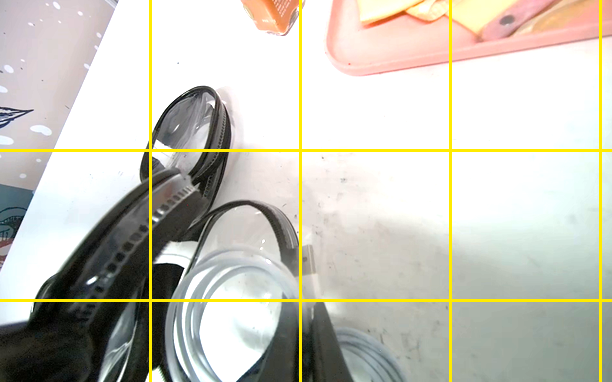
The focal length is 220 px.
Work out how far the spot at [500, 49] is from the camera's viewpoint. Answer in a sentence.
The camera is 12.1 centimetres from the spot at [500, 49].
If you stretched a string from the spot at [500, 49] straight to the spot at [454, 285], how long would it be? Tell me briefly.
roughly 12.3 centimetres
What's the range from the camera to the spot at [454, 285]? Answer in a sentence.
The camera is 10.8 centimetres from the spot at [454, 285].
